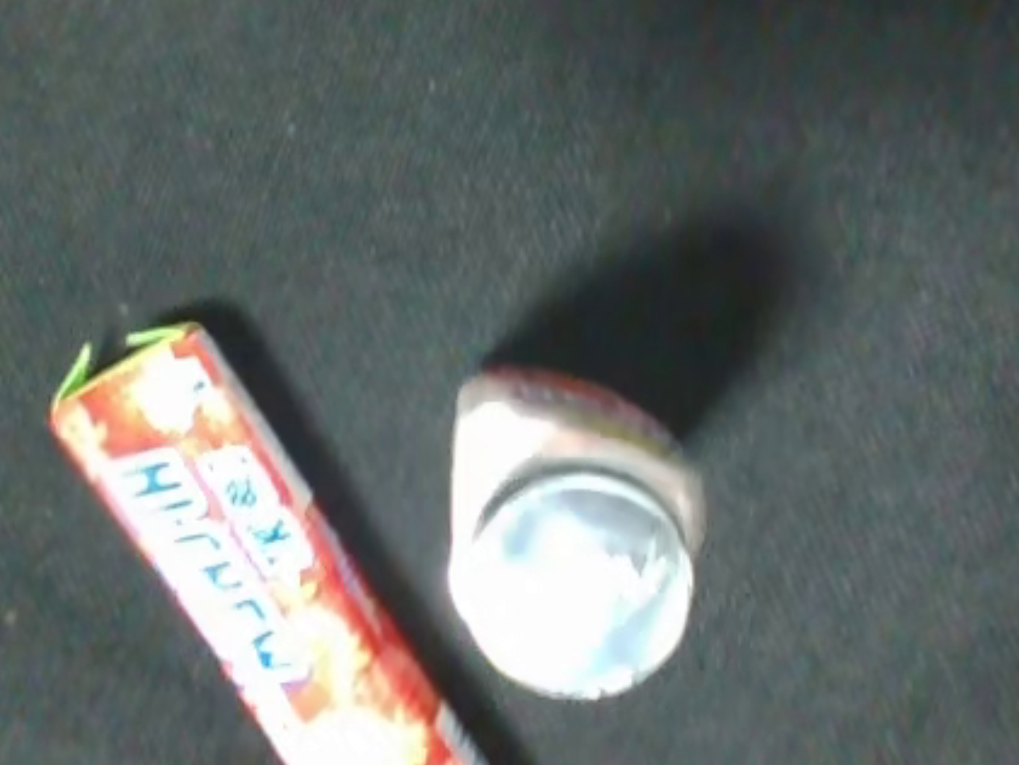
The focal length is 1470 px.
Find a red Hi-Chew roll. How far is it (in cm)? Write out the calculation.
Position in the image: (306, 666)
Opposite edges: (235, 681), (369, 594)
Apparent size = √((369 − 235)² + (681 − 594)²) = 160 px
Physical size ≈ 2.9 cm
Distance = focal length × physical size / apparent size = 1470 × 2.9 / 160 = 26.6 cm
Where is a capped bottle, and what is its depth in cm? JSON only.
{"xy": [572, 558], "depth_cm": 19.6}
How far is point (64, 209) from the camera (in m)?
0.273
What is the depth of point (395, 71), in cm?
26.7
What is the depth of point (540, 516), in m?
0.195
